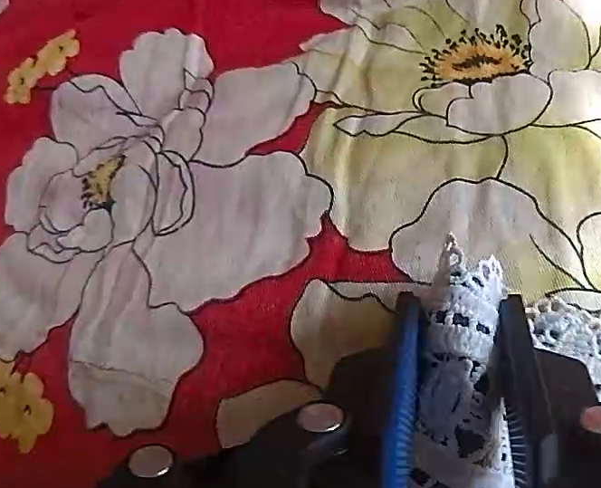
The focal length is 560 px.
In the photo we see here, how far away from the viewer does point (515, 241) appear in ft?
0.472

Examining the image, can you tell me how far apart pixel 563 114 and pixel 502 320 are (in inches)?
3.42

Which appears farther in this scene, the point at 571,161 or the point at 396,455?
the point at 571,161

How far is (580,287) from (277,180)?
0.324 ft

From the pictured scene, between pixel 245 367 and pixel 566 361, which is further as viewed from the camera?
pixel 245 367

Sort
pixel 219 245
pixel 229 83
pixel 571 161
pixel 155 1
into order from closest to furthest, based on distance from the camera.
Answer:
pixel 571 161
pixel 219 245
pixel 229 83
pixel 155 1

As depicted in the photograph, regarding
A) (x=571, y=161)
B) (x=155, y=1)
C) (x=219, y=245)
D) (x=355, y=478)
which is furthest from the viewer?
(x=155, y=1)

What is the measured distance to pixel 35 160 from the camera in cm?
24.1

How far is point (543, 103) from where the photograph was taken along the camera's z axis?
0.539 feet

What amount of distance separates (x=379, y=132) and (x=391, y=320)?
0.065 metres

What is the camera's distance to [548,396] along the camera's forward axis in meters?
0.082

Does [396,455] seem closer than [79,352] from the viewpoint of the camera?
Yes

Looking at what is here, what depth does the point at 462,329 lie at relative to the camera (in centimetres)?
11.4

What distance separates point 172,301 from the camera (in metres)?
0.170

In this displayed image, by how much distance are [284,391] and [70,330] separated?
0.086 metres

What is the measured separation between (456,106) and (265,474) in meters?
0.139

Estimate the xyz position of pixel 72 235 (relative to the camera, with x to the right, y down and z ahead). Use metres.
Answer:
(-0.090, -0.001, 0.204)

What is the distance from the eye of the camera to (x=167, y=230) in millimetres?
186

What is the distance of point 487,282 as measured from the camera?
0.394 ft

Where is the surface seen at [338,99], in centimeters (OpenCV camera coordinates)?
(1.3, -5.0, 19.0)

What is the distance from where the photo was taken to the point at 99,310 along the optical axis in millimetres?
181

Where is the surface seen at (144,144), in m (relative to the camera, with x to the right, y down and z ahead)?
(-0.062, -0.036, 0.210)

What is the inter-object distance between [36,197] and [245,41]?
11.5 cm
